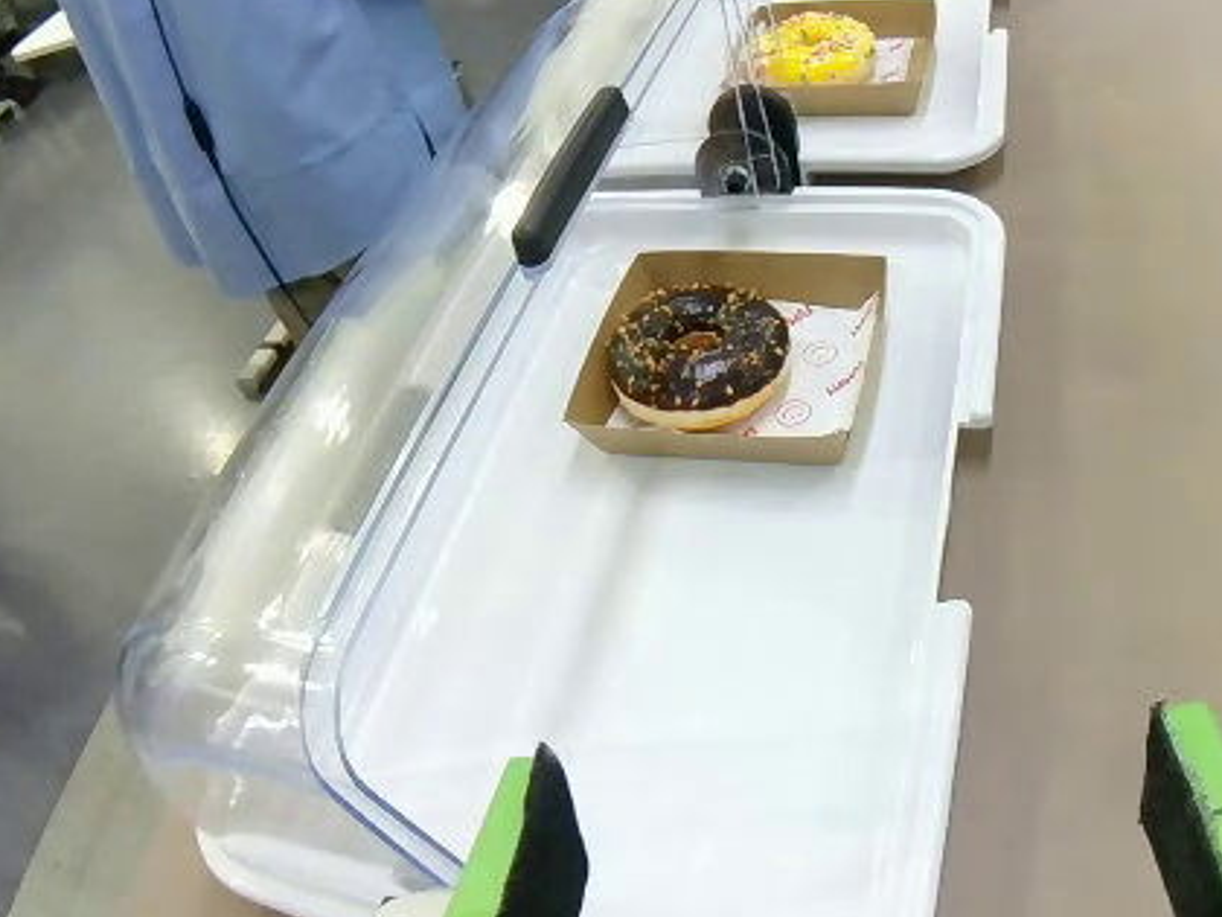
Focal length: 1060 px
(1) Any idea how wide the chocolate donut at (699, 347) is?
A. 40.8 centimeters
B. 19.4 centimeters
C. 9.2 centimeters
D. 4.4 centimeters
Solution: C
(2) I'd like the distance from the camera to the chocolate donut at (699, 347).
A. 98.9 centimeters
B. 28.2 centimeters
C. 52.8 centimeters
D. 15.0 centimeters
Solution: C
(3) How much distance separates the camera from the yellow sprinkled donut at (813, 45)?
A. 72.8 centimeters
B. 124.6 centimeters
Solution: A
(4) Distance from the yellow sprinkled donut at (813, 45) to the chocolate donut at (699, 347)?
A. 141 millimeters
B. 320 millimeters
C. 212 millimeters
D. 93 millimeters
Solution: B
